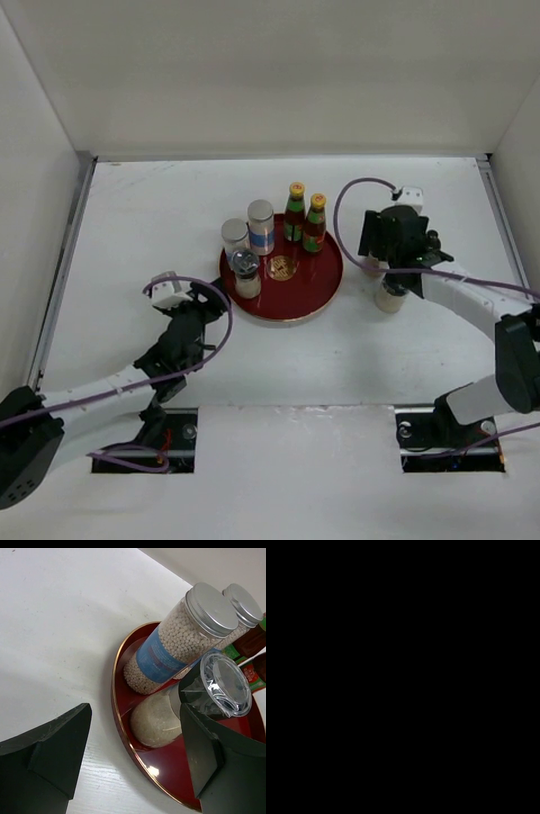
The lateral correction needed for the blue-labelled cylinder at pixel (173, 645) is to the right.
Ignoring sideways offset, the blue-labelled cylinder at pixel (173, 645) is ahead of the fingertips along the gripper's axis by eighty-nine millimetres.
